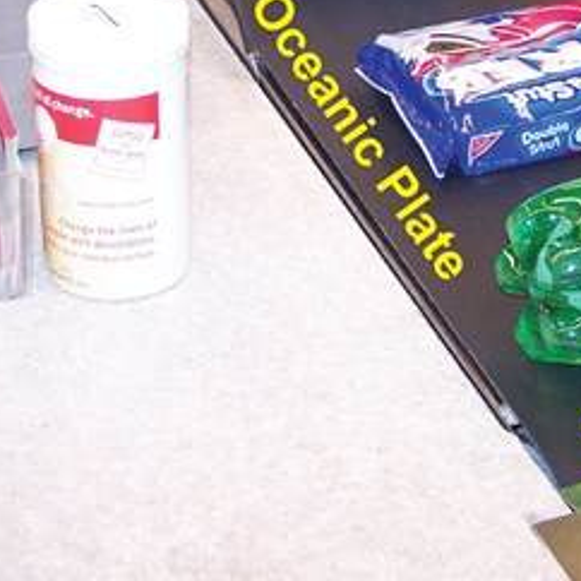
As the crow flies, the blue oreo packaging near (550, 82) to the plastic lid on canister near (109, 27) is 0.34 meters.
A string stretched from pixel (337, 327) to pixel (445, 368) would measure 0.08 meters.
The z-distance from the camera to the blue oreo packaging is 1.79 meters.
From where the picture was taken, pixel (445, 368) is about 1.65 meters away.
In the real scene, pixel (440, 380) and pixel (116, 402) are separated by 0.21 meters, point to point.
